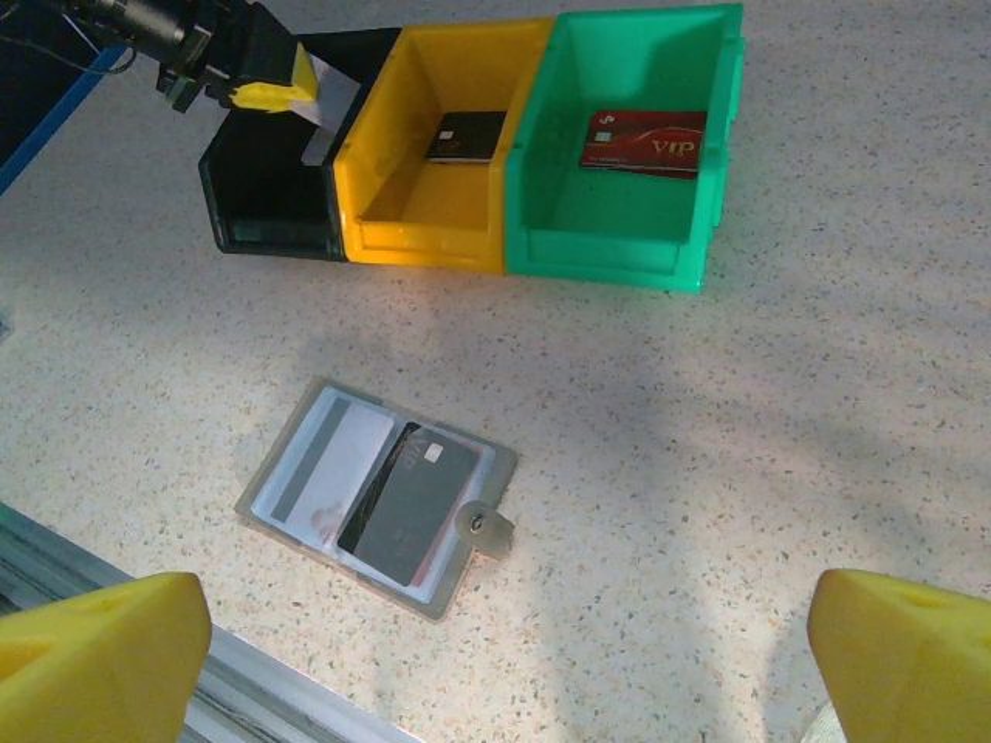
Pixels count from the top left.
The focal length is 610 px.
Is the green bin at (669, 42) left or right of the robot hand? Right
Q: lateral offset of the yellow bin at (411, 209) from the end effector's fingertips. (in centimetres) 7.0 cm left
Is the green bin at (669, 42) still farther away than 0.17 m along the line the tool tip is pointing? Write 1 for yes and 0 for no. 1
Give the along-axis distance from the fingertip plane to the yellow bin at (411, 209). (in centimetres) Roughly 40.8 cm
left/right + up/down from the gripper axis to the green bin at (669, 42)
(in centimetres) 11.0 cm right / 9.5 cm up
